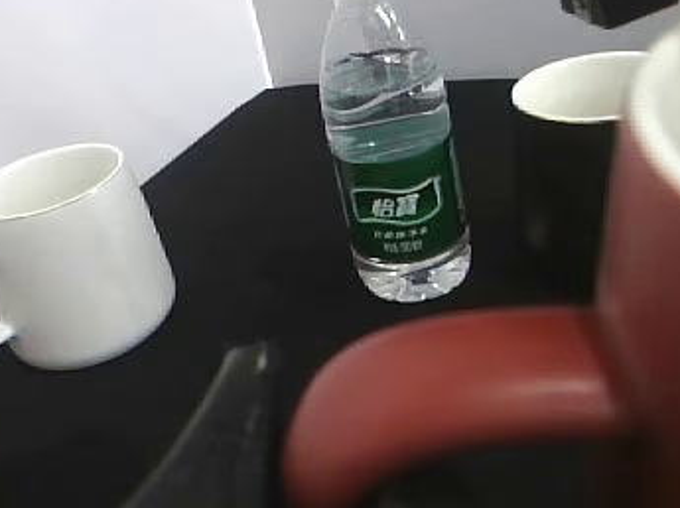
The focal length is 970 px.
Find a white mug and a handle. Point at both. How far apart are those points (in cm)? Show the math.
White mug: at (79, 280), depth ≈ 46.9 cm
Handle: at (0, 331), depth ≈ 48.3 cm
Offset in the image plane ≈ 5.0 cm
Depth offset = 48.3 - 46.9 = 1.4 cm
Straight-line distance = sqrt(offset in the image plane^2 + depth offset^2) = sqrt(5.0^2 + 1.4^2) = 5.2 cm
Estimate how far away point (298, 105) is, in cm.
77.2
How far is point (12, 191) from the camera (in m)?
0.512
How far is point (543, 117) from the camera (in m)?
0.445
